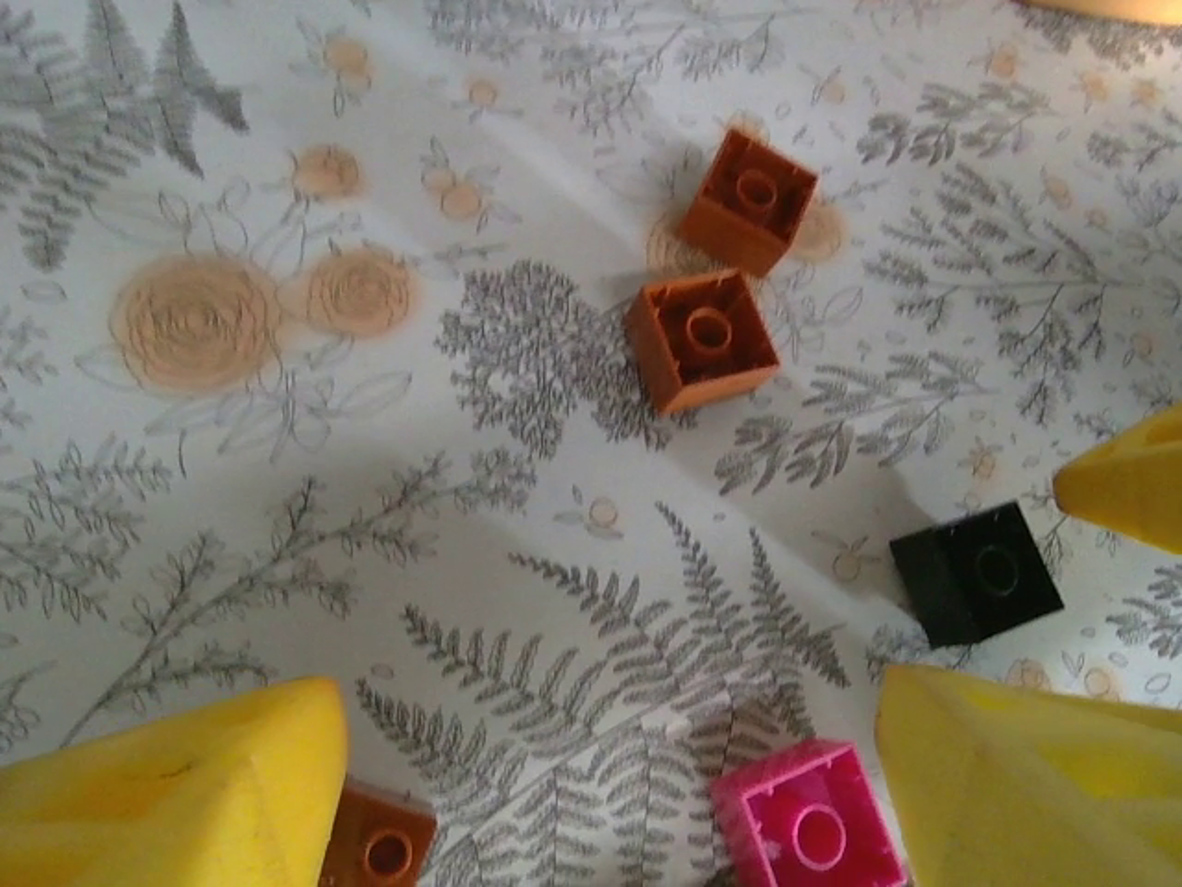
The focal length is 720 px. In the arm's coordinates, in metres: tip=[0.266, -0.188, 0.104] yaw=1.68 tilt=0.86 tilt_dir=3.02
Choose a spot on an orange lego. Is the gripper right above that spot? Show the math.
Orange lego: pixel (379, 856)
Going straight down, the gripper lands at: (516, 717)
Gap right in the image ≈ -0.029 m
Gap up in the image ≈ -0.026 m
Image right, in the arm's axes = (cos(yaw), sin(yaw)) = (cos(1.68), sin(1.68)) = (-0.109, 0.994)
Image up, in the arm's axes = (-sin(yaw), cos(yaw)) = (-0.994, -0.109)
Move = gap right × image right + gap up × image up = -0.029 × (-0.109, 0.994) + (-0.026) × (-0.994, -0.109) = (0.029, -0.026) m
Target = tip + move = (0.266, -0.188) + (0.029, -0.026) = (0.295, -0.214) m
Length of the move = √(0.029² + (-0.026)²) = 0.039 m
Lined up (within 0.02 m)? 0.039 ≥ 0.02, so no
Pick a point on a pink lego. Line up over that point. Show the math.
Pink lego: pixel (813, 841)
Going straight down, the gripper lands at: (516, 717)
Gap right in the image ≈ 0.066 m
Gap up in the image ≈ -0.028 m
Image right, in the arm's axes = (cos(yaw), sin(yaw)) = (cos(1.68), sin(1.68)) = (-0.109, 0.994)
Image up, in the arm's axes = (-sin(yaw), cos(yaw)) = (-0.994, -0.109)
Move = gap right × image right + gap up × image up = 0.066 × (-0.109, 0.994) + (-0.028) × (-0.994, -0.109) = (0.021, 0.069) m
Target = tip + move = (0.266, -0.188) + (0.021, 0.069) = (0.287, -0.119) m
Length of the move = √(0.021² + 0.069²) = 0.072 m
Lined up before the move (within 0.02 m)? 0.072 ≥ 0.02, so no
